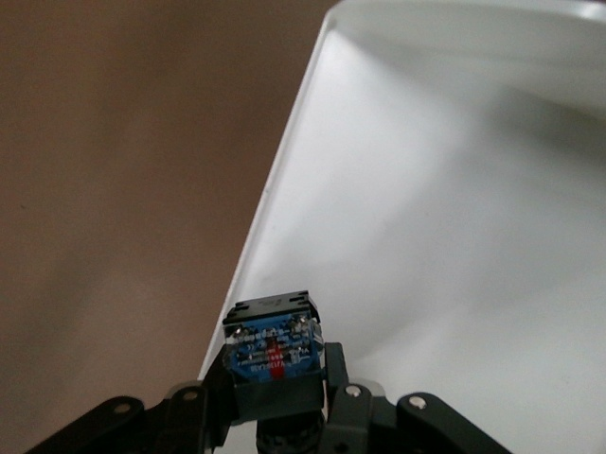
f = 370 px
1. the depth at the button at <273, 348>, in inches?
5.3 in
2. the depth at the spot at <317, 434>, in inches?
5.6 in
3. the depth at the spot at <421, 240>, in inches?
6.6 in
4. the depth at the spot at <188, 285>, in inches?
15.3 in
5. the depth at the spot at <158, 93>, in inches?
14.4 in
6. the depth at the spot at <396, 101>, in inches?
6.3 in
